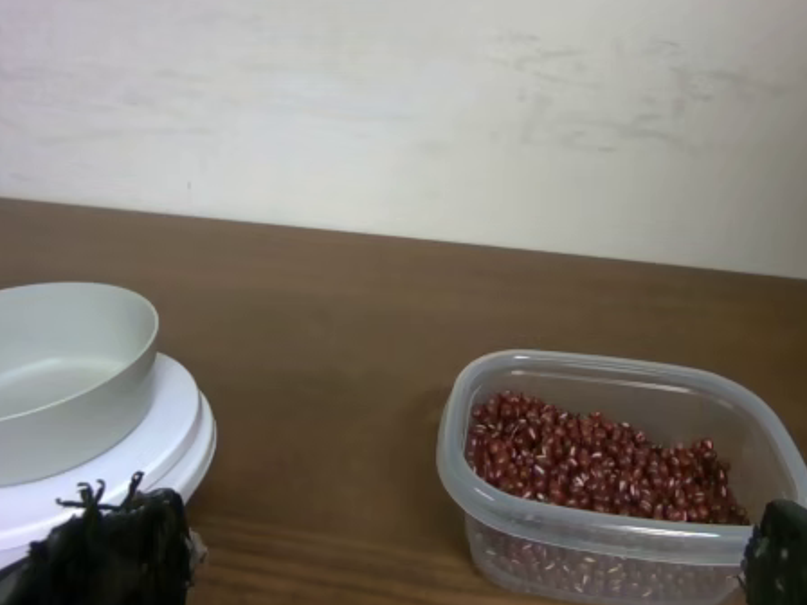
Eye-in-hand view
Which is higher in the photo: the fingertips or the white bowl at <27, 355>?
the white bowl at <27, 355>
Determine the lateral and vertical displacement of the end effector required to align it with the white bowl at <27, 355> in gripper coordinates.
left 24.7 cm / down 8.2 cm
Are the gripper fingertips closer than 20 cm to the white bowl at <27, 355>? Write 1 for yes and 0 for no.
0
